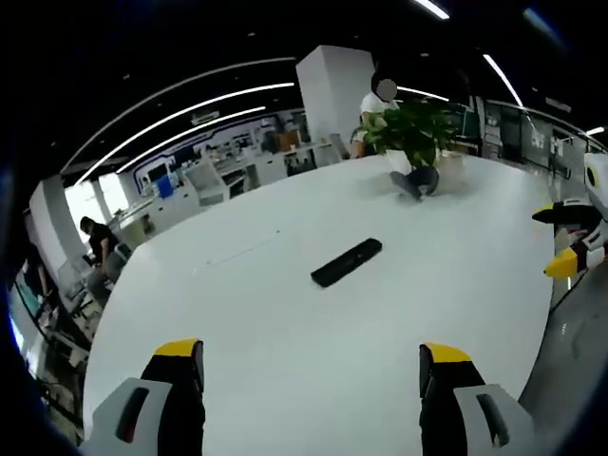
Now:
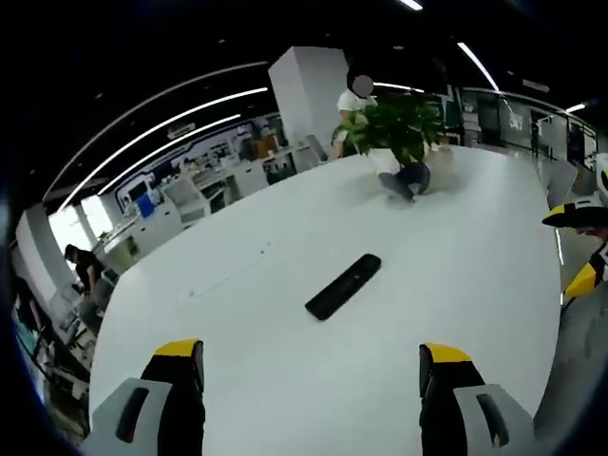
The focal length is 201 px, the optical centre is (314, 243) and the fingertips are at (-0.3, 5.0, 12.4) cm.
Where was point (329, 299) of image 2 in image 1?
[332, 271]
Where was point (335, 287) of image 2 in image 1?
[339, 262]
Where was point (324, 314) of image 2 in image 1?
[326, 283]
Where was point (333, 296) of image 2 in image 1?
[337, 269]
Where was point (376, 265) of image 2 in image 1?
[377, 248]
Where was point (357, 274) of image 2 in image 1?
[360, 253]
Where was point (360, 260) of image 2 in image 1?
[363, 243]
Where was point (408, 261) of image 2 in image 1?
[408, 249]
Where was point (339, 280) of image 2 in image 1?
[343, 257]
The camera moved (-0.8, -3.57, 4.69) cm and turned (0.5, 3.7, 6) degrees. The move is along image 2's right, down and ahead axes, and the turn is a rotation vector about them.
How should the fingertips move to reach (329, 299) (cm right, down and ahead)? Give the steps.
Same point in image 1: (332, 271)
Lens distortion: small
Corrected for the turn = (332, 271) rotated by (-0.5, -3.7, -6) degrees = (322, 271)
Shift in y = 271 - 299 = -28 px
Pixels from centre = 271 - 243 = 28 px
Depth = (focal length · move down - pixels from centre · move ahead) / shift = (201 · (-3.57) - 28 · 4.69) / (-28) = (-717.57 - 131.32) / (-28) = -848.89 / (-28) = 30.3 cm
Right of the camera ≈ 2.3 cm
Down from the camera ≈ 8.7 cm
From the fingertips = (right, down, depth) - fingertips = (2.3, 8.7, 30.3) - (-0.3, 5.0, 12.4) = (2.6, 3.7, 17.9) cm
If I closed now, would that point be between the fingertips? no
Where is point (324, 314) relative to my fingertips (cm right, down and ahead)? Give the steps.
Same point in image 1: (326, 283)
Lens distortion: too large to triangulate
Depth by eye ≈ 28.1 cm
Right of the camera ≈ 1.4 cm
Down from the camera ≈ 10.4 cm
From the fingertips = (right, down, depth) - fingertips = (1.4, 10.4, 28.1) - (-0.3, 5.0, 12.4) = (1.7, 5.4, 15.7) cm
If I closed now, would that point be between the fingertips? no
